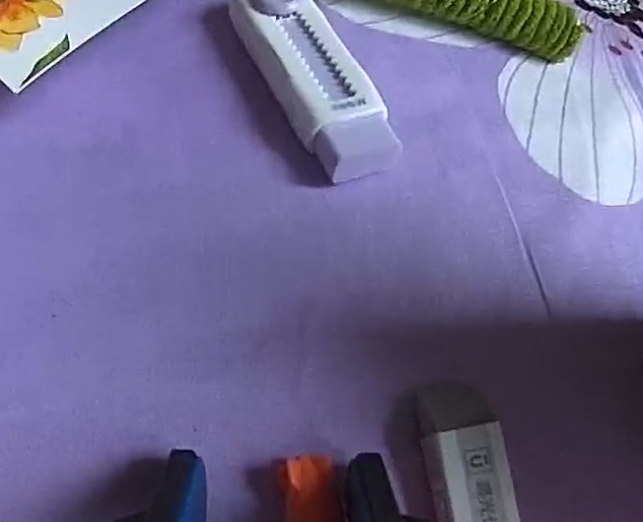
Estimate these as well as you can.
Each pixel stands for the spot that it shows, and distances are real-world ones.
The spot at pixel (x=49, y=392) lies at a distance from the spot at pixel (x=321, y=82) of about 10.7 cm.
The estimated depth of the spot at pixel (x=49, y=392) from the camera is 12.5 cm.
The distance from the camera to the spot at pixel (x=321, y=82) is 16.3 cm.
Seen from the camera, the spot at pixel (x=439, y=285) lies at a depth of 15.3 cm.
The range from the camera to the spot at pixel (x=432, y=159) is 17.2 cm.
